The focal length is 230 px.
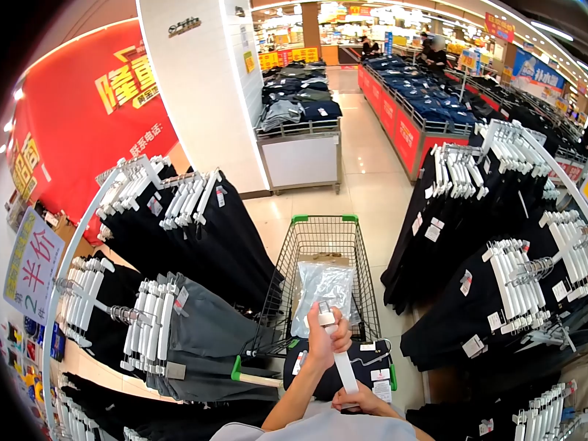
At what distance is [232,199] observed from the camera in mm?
1065

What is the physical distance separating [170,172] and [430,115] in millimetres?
2127

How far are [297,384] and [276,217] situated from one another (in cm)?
206.8

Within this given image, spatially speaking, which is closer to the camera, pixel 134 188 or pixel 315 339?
pixel 315 339

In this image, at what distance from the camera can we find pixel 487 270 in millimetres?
495

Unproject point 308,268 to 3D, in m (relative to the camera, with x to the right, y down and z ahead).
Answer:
(0.083, 0.276, 1.283)

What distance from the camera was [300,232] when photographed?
1.267 m

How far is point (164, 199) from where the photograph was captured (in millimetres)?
868

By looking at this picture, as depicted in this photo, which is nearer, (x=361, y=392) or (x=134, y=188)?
(x=361, y=392)

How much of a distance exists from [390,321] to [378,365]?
3.660 feet

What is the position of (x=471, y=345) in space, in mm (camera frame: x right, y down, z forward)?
(588, 425, 494)

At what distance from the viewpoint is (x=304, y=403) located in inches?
13.96

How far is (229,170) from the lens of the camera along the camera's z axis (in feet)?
7.598

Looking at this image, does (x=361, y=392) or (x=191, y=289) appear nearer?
(x=361, y=392)

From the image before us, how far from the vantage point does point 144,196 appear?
0.768 metres

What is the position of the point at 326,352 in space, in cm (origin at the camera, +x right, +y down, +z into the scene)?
(5.5, 25.3, 37.5)

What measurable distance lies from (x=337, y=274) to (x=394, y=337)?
0.764 meters

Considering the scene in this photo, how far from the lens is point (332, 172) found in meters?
2.132

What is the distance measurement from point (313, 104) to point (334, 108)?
193mm

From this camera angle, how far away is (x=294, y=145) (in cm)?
196.9

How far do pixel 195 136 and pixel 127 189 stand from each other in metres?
1.409
